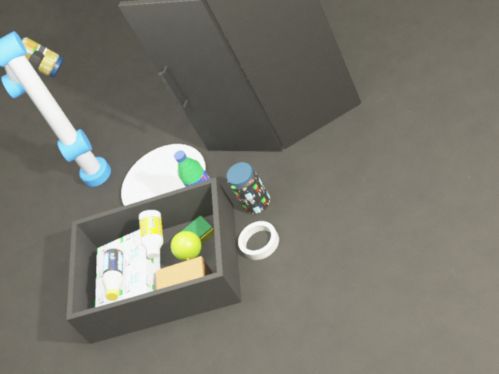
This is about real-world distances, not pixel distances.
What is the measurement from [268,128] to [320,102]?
14.9cm

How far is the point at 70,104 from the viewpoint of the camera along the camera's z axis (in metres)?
2.995

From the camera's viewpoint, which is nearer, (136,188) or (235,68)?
(235,68)

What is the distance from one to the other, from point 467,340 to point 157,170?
1.021 metres

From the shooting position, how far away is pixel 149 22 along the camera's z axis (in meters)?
2.275

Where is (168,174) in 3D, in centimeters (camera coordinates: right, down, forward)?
(-22.0, -3.5, 265.1)

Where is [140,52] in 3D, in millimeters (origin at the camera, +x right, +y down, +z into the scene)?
(-338, -418, 3026)

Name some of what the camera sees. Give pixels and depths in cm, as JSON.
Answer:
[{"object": "jar", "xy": [248, 188], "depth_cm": 237.5}]

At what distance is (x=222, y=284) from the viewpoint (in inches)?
88.38

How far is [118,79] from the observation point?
2985 mm

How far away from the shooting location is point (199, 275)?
2306 millimetres

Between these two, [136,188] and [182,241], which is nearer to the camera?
[182,241]

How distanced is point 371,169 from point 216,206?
15.61 inches

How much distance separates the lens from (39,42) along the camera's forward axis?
10.685 ft

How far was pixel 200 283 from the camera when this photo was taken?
223.6 centimetres

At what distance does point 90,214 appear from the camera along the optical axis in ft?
8.766

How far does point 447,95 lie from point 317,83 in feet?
1.089

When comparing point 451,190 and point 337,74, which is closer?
point 451,190
